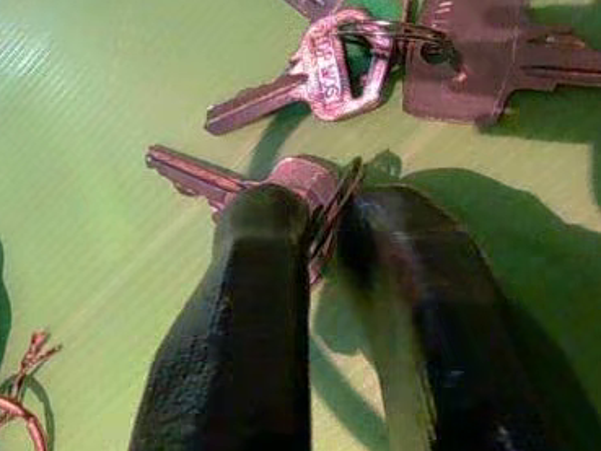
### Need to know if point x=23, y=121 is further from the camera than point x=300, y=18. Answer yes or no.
yes

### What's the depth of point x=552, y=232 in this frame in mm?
103 mm

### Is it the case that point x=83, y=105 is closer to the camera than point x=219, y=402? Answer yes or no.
no

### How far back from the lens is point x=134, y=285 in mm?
142 mm

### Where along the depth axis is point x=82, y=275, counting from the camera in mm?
150 mm

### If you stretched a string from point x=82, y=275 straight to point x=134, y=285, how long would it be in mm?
16 mm

